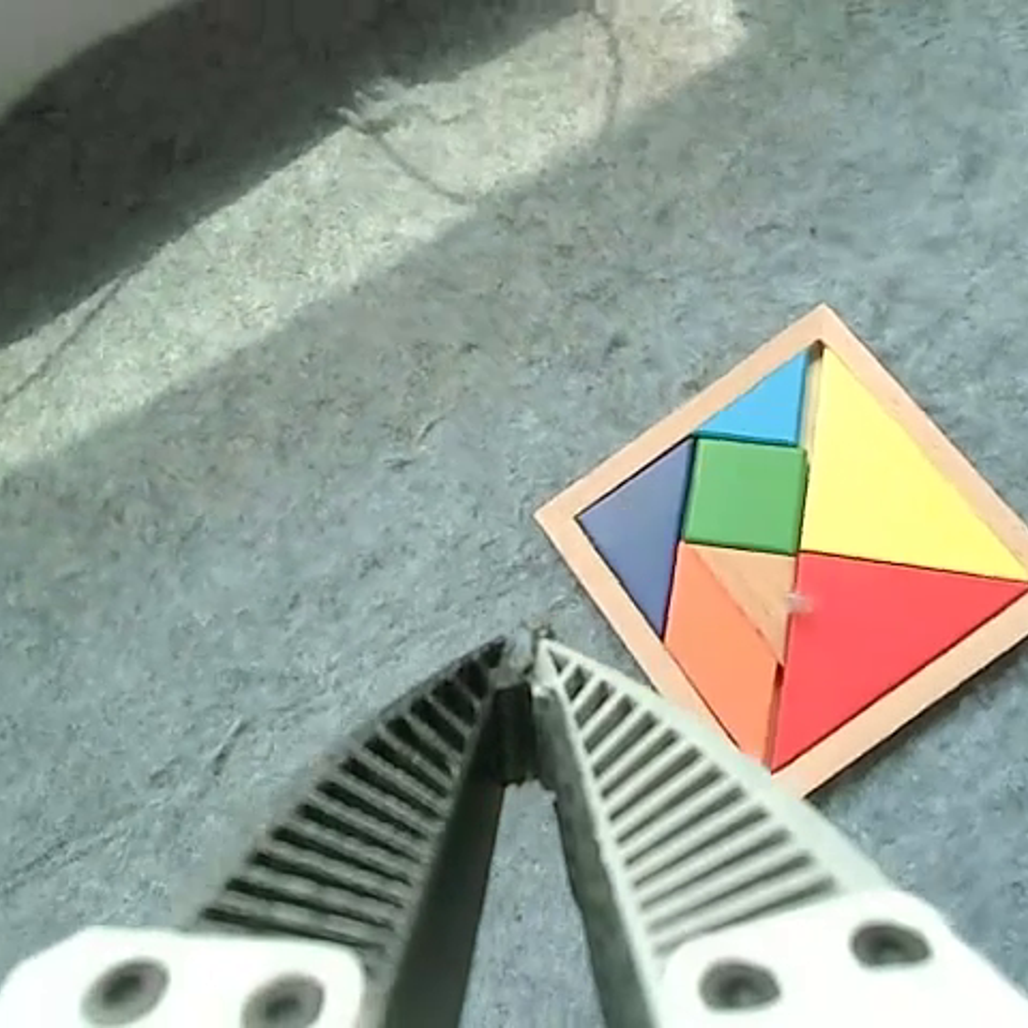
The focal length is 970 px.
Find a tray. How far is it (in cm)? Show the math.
Location: (566, 517)
Edge pixels: (692, 399), (922, 714)
Apparent size = √((922 - 692)² + (714 - 399)²) = 390 px
True size ≈ 12.2 cm
Depth = focal length · true size / apparent size = 970 · 12.2 / 390 = 30.3 cm
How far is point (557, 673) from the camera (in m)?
0.119
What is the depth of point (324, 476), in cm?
35.0
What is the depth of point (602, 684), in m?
0.114
